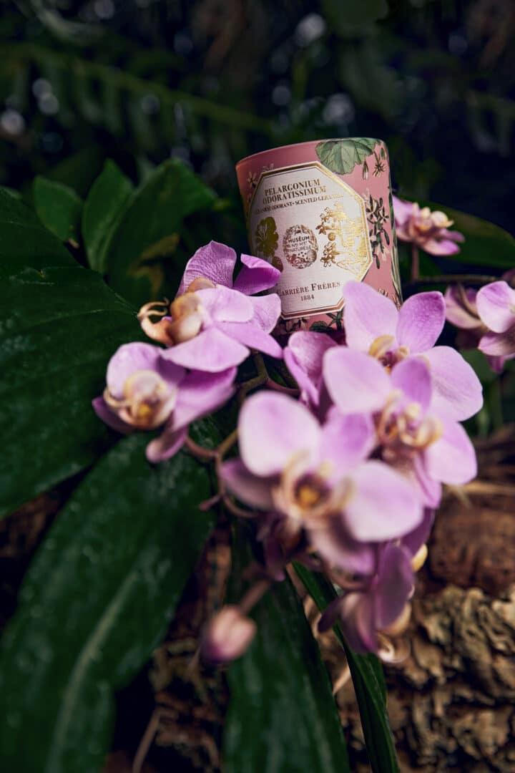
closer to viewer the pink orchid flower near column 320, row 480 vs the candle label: pink orchid flower
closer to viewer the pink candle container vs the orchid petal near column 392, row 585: orchid petal
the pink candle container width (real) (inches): 3.5
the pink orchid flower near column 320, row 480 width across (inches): 2.5
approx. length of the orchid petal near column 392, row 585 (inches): 1.1
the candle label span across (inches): 2.1
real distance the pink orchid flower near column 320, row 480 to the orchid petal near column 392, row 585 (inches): 2.0
